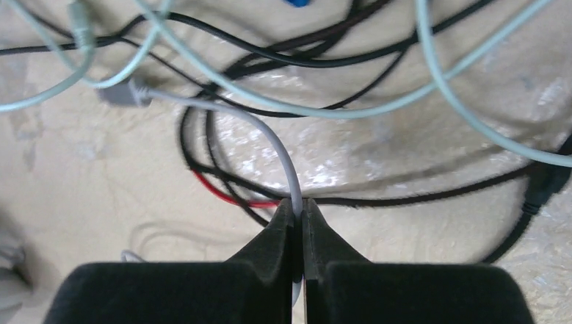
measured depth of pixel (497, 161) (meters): 0.139
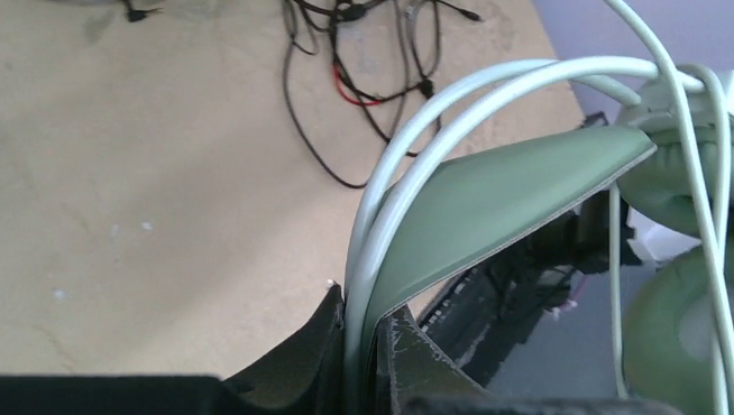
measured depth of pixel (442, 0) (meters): 0.596
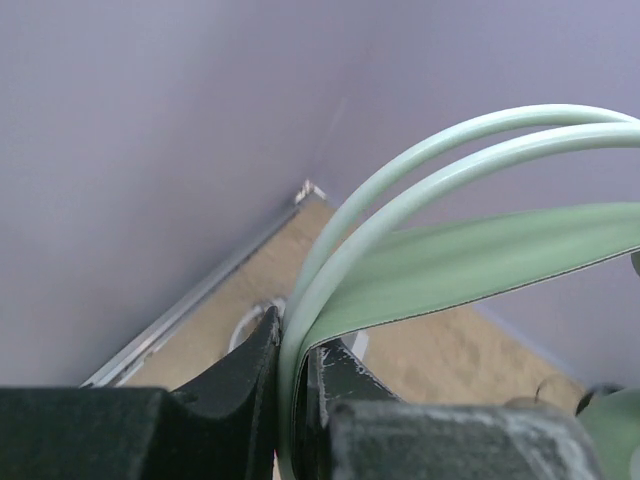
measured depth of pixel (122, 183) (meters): 0.372
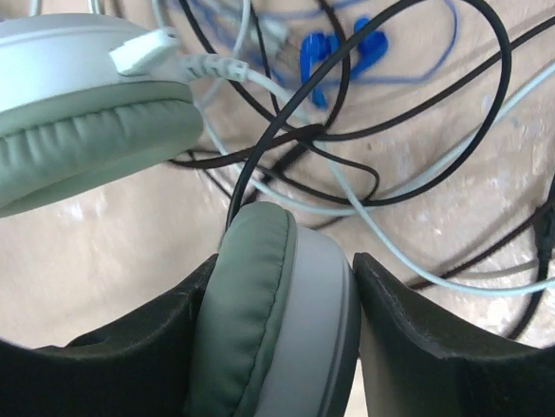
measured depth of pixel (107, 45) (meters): 0.123
